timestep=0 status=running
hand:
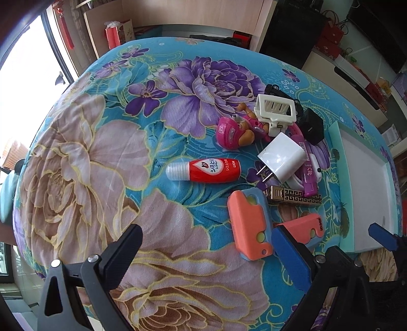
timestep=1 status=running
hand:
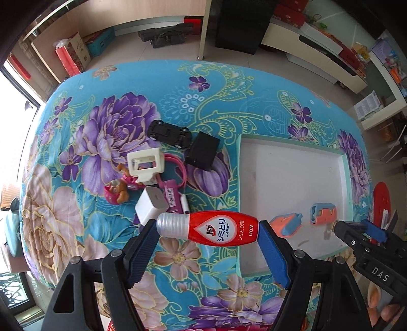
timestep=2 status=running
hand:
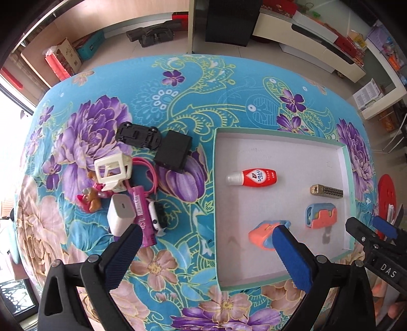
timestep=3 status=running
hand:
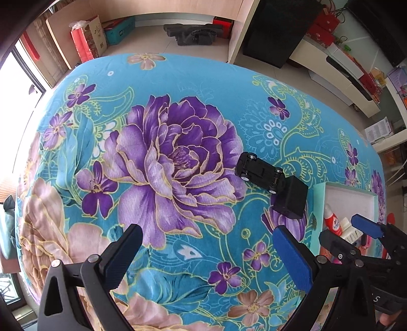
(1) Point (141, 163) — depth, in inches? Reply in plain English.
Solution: From where the picture was taken, point (141, 163) is about 7.3 in away.
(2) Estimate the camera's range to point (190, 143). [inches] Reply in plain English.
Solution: The distance between the lens and point (190, 143) is 8.0 in.
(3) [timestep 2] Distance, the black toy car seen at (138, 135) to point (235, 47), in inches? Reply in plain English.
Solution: The estimated distance from point (235, 47) to the black toy car seen at (138, 135) is 45.6 in.
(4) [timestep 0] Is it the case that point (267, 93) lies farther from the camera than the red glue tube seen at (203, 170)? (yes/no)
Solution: yes
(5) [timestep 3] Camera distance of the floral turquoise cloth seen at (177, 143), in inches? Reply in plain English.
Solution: The floral turquoise cloth seen at (177, 143) has a depth from the camera of 7.9 in.
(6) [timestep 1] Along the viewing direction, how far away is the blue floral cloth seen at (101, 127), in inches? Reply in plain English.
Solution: From the lens, the blue floral cloth seen at (101, 127) is about 9.8 in away.
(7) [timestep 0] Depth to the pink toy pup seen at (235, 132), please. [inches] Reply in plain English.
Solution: Seen from the camera, the pink toy pup seen at (235, 132) lies at a depth of 6.1 in.
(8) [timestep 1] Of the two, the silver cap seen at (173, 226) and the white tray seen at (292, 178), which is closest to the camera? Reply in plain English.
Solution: Looking at the silver cap seen at (173, 226) and the white tray seen at (292, 178), the camera sits closer to the silver cap.
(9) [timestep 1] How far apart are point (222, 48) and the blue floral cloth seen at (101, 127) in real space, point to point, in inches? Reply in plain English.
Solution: The distance separating point (222, 48) and the blue floral cloth seen at (101, 127) is roughly 45.5 in.
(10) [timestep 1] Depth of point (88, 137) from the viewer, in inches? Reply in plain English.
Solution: Seen from the camera, point (88, 137) lies at a depth of 9.4 in.
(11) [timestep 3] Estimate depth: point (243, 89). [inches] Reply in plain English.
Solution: The photo places point (243, 89) at a depth of 9.1 in.
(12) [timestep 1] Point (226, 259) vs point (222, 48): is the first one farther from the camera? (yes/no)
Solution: no
